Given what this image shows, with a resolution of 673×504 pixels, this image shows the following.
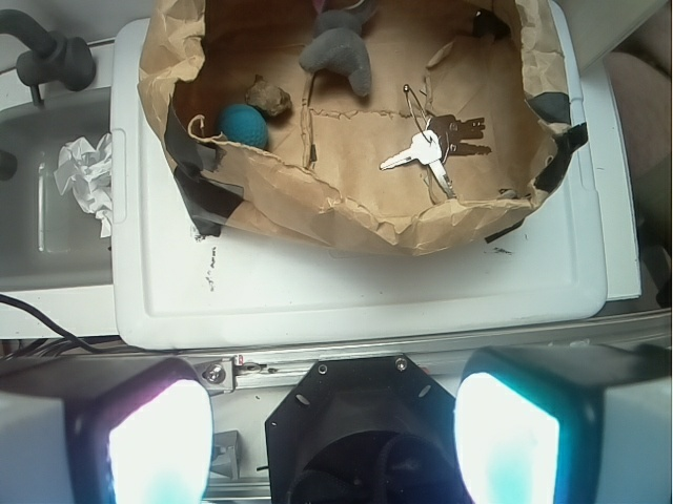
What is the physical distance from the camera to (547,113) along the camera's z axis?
168mm

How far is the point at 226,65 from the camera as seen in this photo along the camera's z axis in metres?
0.288

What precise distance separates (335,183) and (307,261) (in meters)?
0.069

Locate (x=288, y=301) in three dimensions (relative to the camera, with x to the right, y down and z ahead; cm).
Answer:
(-2.5, 3.6, 28.4)

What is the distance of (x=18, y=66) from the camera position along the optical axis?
27.9cm

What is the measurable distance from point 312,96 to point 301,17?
0.066m

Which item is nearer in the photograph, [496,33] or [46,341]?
[496,33]

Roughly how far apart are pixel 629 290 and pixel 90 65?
0.526 m

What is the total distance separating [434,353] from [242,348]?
0.157 meters

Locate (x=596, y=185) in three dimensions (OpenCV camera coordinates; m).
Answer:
(0.237, -0.062, 0.280)

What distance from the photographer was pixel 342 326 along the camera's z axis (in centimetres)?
28.0

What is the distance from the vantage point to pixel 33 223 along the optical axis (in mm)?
324

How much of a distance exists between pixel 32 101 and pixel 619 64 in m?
0.566

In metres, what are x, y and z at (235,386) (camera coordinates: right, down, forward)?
(-0.069, 0.106, 0.281)

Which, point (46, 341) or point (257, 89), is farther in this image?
point (46, 341)

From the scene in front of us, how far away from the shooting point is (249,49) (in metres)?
0.288

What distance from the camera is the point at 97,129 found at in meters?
0.322

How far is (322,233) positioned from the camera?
0.182 meters

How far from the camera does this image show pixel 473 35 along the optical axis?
0.280 meters
